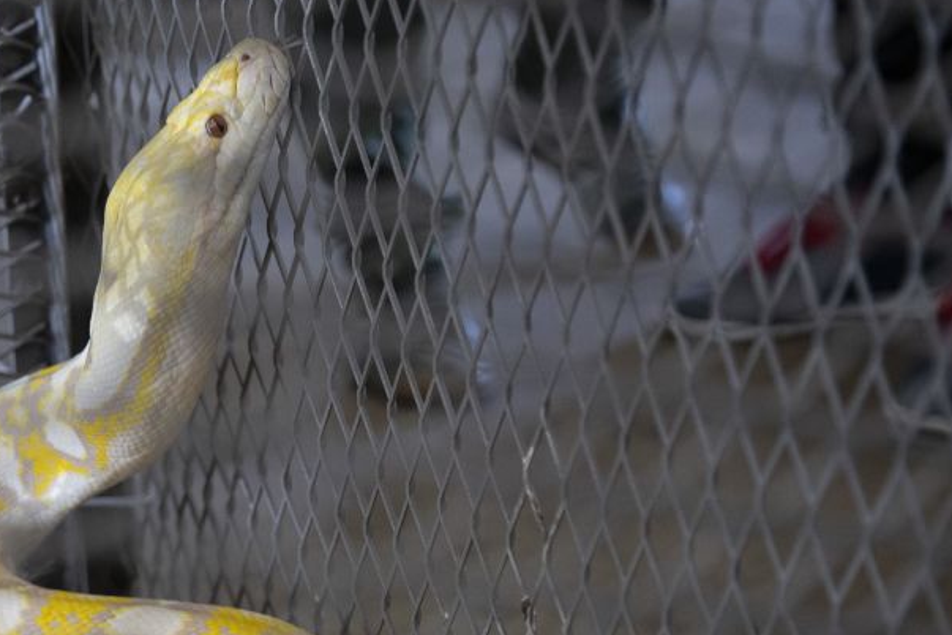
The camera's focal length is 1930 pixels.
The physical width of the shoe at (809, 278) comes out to 0.3ft.
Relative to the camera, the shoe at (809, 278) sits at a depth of 5.9ft.
